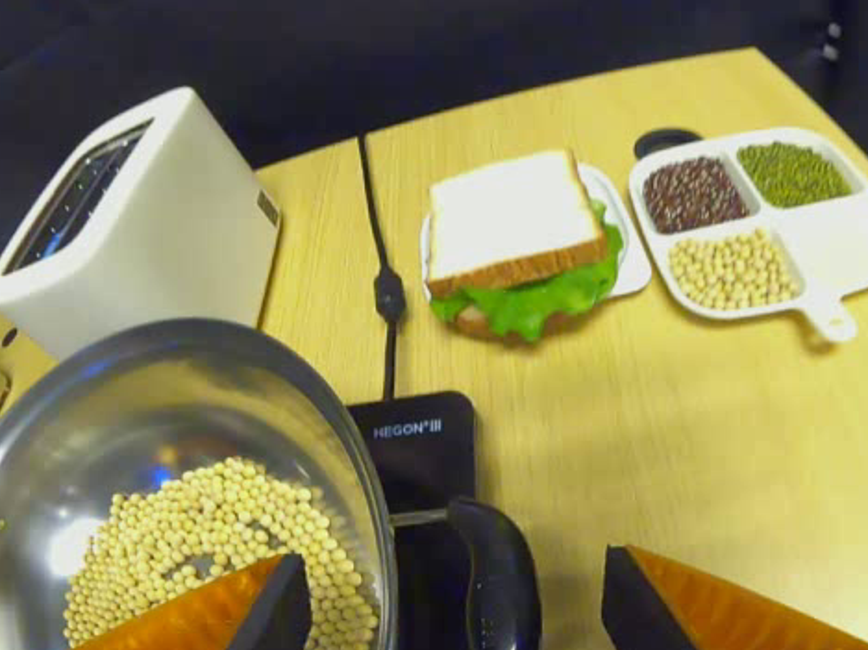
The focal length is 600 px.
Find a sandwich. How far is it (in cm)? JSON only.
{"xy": [522, 234], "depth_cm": 32.7}
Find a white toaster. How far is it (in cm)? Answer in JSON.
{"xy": [143, 243], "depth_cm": 31.6}
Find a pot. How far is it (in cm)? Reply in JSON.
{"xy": [186, 391], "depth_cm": 26.6}
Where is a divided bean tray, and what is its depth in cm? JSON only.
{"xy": [835, 234], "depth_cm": 29.1}
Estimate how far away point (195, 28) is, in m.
0.560
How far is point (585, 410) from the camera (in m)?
0.297
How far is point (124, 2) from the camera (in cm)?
51.1
